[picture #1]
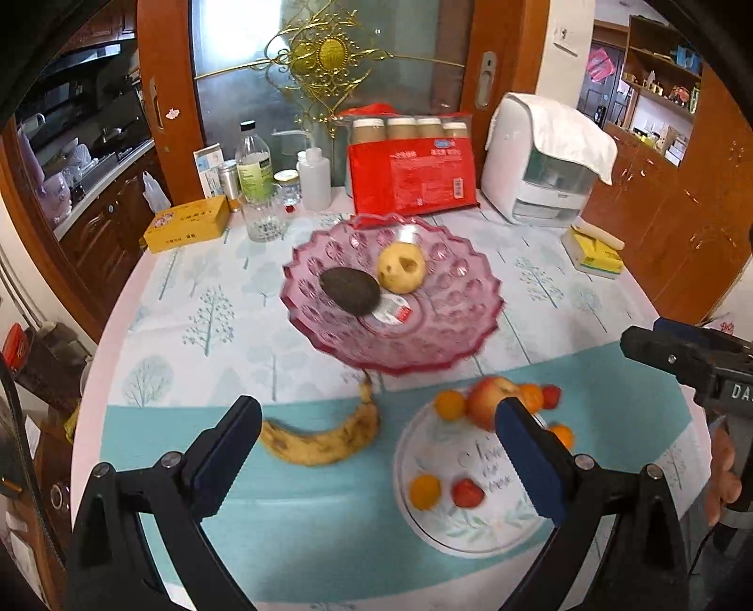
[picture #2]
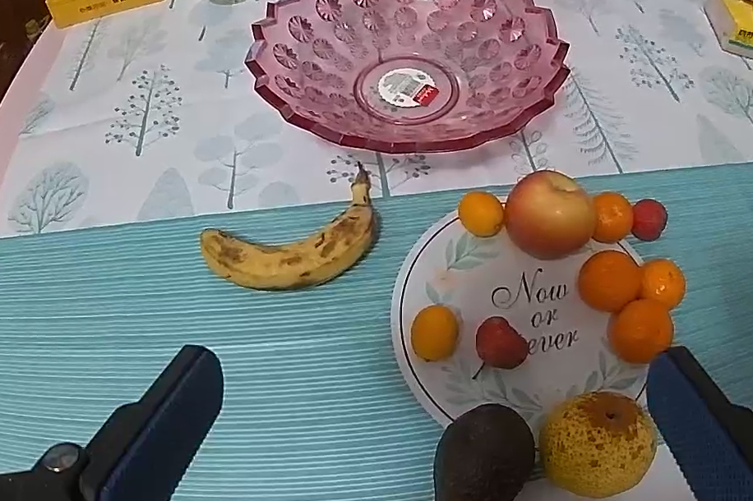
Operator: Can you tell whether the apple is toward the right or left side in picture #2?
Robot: right
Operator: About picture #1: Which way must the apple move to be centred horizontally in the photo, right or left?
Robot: left
